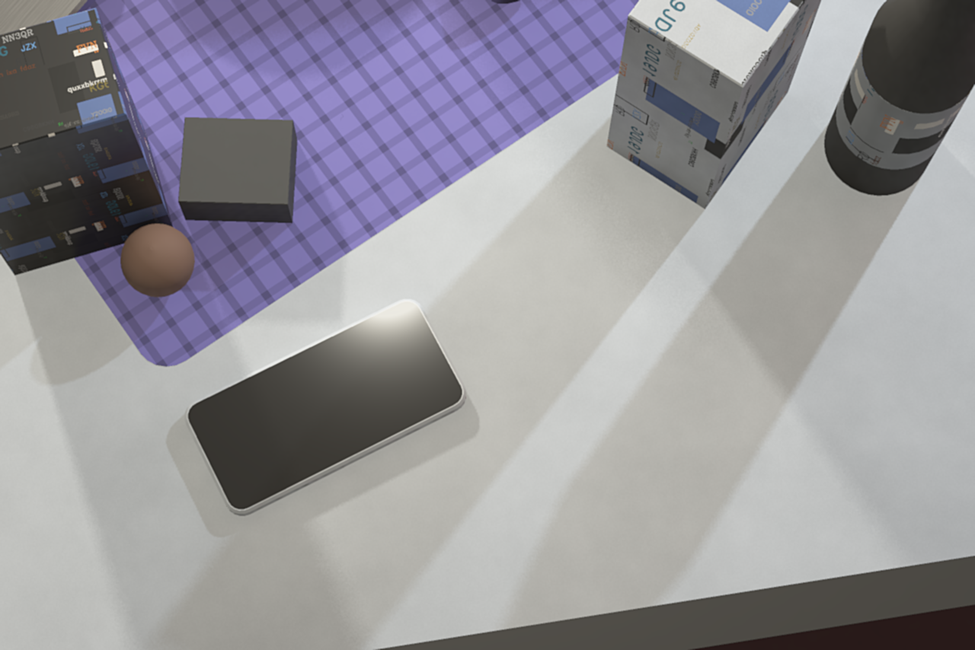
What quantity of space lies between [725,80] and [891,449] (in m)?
0.240

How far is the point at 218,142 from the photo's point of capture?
109.4 centimetres

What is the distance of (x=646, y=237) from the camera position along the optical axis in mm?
1111

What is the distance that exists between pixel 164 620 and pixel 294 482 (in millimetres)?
98

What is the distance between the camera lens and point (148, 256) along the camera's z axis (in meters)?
1.064

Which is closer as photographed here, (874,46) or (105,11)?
(874,46)

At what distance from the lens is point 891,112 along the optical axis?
3.339ft

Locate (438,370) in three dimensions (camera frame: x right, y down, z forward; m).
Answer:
(-0.026, 0.024, 1.079)

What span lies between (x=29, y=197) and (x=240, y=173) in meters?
0.126

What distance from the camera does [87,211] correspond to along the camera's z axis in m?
1.050

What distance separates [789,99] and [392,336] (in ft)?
0.872

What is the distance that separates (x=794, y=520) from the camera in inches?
41.87

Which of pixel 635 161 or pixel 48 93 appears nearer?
pixel 48 93

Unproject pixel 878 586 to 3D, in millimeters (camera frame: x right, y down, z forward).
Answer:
(162, 108, 829)

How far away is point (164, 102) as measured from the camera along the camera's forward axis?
3.718 ft

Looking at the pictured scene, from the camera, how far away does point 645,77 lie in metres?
1.016

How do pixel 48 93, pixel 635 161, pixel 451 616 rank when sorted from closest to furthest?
pixel 48 93 → pixel 451 616 → pixel 635 161
